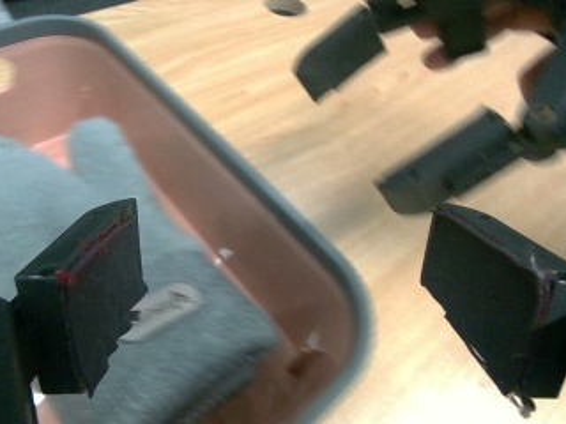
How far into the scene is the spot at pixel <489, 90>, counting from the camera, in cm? 42.0 cm
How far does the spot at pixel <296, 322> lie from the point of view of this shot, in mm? 199 mm
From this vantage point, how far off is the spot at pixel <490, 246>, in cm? 8.0 cm
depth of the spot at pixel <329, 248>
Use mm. 163 mm
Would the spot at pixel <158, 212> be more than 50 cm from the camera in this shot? no
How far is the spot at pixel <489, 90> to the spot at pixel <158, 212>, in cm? 37.7 cm
